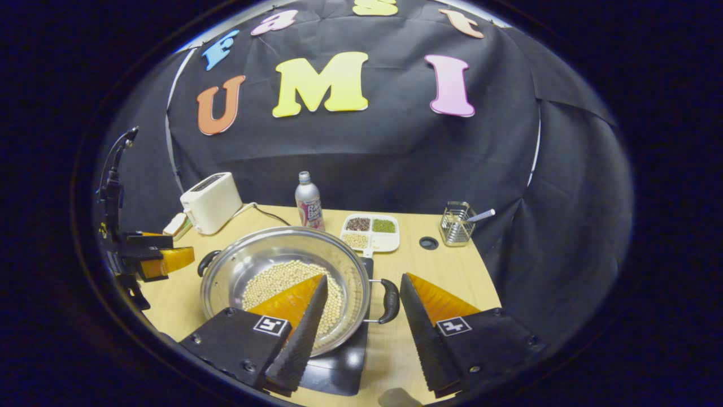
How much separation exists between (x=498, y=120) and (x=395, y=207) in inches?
22.69

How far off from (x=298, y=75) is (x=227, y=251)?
0.65 m

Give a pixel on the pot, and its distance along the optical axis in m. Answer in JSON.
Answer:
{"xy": [265, 255], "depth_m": 0.308}

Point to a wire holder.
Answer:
[456,223]

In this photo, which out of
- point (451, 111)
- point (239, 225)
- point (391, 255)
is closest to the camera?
point (391, 255)

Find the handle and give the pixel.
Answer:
[390, 300]

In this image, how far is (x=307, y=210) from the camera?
447 mm

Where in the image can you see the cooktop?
(339, 367)

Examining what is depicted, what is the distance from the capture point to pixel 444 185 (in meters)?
0.62

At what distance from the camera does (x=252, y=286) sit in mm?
262

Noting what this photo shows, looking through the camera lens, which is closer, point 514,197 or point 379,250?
point 379,250

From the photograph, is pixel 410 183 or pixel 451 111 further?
pixel 410 183

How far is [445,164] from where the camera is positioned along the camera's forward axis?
0.58 meters

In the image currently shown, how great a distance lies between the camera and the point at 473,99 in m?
0.44

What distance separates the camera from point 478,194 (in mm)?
622

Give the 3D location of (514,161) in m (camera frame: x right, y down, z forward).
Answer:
(0.605, -0.207, 0.510)

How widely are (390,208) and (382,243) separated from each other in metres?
0.28

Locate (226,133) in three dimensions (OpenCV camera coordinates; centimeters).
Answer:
(-57.5, -35.7, 54.8)

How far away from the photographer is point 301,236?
318 millimetres

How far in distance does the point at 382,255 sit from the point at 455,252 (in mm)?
191

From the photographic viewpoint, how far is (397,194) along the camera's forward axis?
0.67 metres
